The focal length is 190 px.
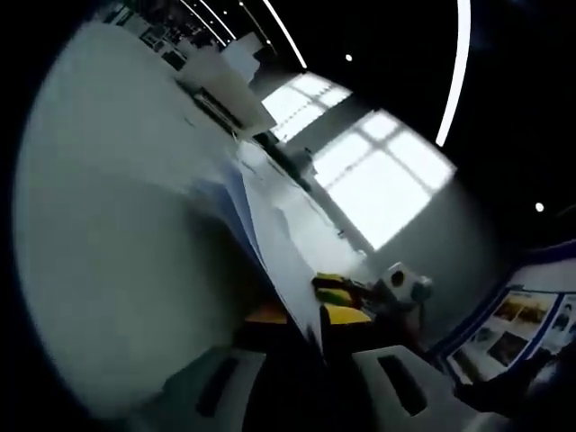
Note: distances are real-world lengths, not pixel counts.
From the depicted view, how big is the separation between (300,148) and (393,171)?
1.588 meters

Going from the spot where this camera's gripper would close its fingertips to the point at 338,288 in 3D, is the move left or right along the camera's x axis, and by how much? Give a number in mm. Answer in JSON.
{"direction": "right", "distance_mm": 52}

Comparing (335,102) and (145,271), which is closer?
(145,271)

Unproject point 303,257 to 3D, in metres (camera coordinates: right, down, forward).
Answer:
(0.000, 0.067, 0.304)

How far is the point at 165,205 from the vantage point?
4.32 inches

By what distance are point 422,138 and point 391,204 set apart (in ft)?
4.194

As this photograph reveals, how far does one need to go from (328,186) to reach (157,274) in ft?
8.956

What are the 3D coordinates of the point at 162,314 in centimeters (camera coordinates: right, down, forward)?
(-6.4, 4.4, 5.9)

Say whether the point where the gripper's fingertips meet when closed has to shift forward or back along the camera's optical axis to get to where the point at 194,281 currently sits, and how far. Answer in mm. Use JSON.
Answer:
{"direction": "back", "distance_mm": 30}

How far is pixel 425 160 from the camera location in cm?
227.6

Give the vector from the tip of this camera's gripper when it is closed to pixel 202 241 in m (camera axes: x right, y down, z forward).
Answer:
(-0.073, -0.032, 0.001)

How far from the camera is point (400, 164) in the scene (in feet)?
7.918

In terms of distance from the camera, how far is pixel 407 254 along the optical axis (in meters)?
2.073

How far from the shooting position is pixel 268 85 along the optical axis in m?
4.105

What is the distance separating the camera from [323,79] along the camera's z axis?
11.293ft

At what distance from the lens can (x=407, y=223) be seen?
2.178 meters

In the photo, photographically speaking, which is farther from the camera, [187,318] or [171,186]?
[171,186]

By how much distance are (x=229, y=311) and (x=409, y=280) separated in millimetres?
257

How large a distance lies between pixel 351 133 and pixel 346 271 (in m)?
2.792

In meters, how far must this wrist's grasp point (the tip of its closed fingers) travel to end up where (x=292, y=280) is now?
0.076

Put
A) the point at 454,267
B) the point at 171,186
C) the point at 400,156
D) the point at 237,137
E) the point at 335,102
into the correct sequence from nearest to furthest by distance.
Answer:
the point at 171,186, the point at 237,137, the point at 454,267, the point at 400,156, the point at 335,102

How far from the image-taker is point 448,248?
72.97 inches

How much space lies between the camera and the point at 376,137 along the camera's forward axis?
2.659m

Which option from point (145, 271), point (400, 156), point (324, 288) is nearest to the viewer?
point (145, 271)

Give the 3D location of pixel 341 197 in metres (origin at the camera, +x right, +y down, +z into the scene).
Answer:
(0.523, -0.264, 2.611)

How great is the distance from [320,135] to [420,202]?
193.2cm

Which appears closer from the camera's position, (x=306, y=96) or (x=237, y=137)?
(x=237, y=137)
